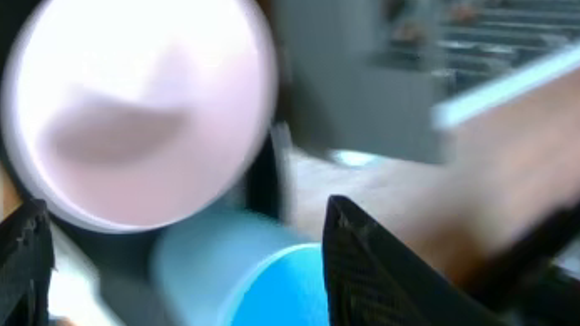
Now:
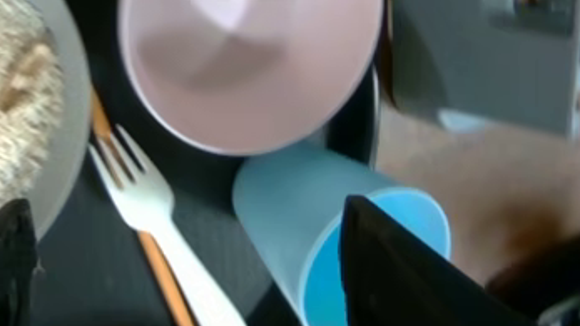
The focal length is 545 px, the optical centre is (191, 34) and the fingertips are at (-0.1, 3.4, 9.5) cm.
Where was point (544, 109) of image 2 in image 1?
[423, 141]
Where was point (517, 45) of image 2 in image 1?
[395, 84]
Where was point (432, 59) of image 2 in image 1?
[324, 104]
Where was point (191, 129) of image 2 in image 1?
[103, 209]
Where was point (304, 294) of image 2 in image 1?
out of view
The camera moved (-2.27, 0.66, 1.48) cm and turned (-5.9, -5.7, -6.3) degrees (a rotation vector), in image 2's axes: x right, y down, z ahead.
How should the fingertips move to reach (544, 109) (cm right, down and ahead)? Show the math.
Match in image 1: (423, 141)
Lens distortion: small
Without the rotation = (423, 141) rotated by (5.9, 5.7, 6.3) degrees = (474, 116)
Parallax in x = 474 - 544 = -70 px
Pixels from centre = 474 - 191 = 283 px
Depth = (focal length × move right - pixels from centre × move ahead) / parallax = (545 × (-2.27) - 283 × 1.48) / (-70) = (-1237.15 - 418.84) / (-70) = -1655.99 / (-70) = 23.7 cm
Right of the camera ≈ 15.5 cm
Down from the camera ≈ 3.3 cm
From the fingertips = (right, down, depth) - fingertips = (15.5, 3.3, 23.7) - (-0.1, 3.4, 9.5) = (15.6, -0.1, 14.2) cm
Is that point where the fingertips would close? no
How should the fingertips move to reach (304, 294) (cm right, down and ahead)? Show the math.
Match in image 1: out of view, so can't triangulate
Depth by eye ≈ 22.2 cm
Right of the camera = (x - centre x) × depth / focal length = (304 - 191) × 22.2 / 545 = 4.6 cm
Down from the camera = (y - centre y) × depth / focal length = (294 - 34) × 22.2 / 545 = 10.6 cm
From the fingertips = (right, down, depth) - fingertips = (4.6, 10.6, 22.2) - (-0.1, 3.4, 9.5) = (4.7, 7.2, 12.7) cm
Is that point where the fingertips would close? no
